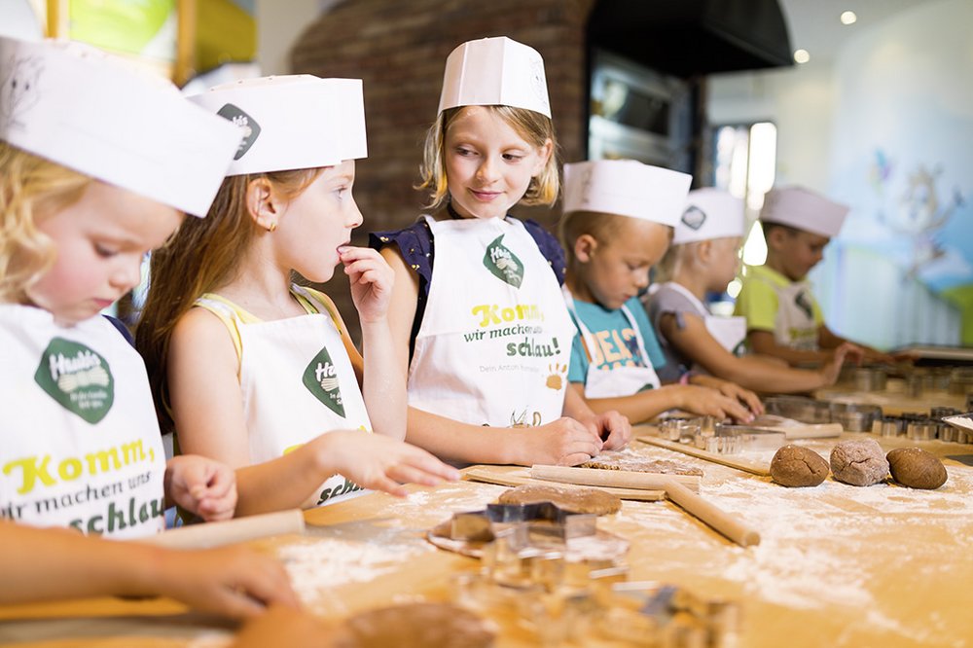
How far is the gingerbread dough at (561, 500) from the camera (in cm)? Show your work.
Edge pixels: (504, 491), (621, 505)
Real span ≈ 15.4 cm
Span in pixels = √((621 - 504)² + (505 - 491)²) = 118 px
Focal length ≈ 870 px
Distance from the camera = focal length · real span / span in pixels = 870 · 15.4 / 118 = 113.5 cm
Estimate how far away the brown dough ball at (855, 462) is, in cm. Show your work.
Edge pixels: (829, 463), (889, 463)
Real span ≈ 9.4 cm
Span in pixels = 889 - 829 = 60 px
Distance from the camera = focal length · real span / span in pixels = 870 · 9.4 / 60 = 136.3 cm
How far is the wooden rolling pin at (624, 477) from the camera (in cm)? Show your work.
Edge pixels: (530, 472), (699, 485)
Real span ≈ 25.4 cm
Span in pixels = √((699 - 530)² + (485 - 472)²) = 169 px
Distance from the camera = focal length · real span / span in pixels = 870 · 25.4 / 169 = 130.8 cm
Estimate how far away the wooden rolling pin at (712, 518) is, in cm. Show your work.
Edge pixels: (665, 487), (758, 545)
Real span ≈ 13.8 cm
Span in pixels = √((758 - 665)² + (545 - 487)²) = 110 px
Distance from the camera = focal length · real span / span in pixels = 870 · 13.8 / 110 = 109.1 cm
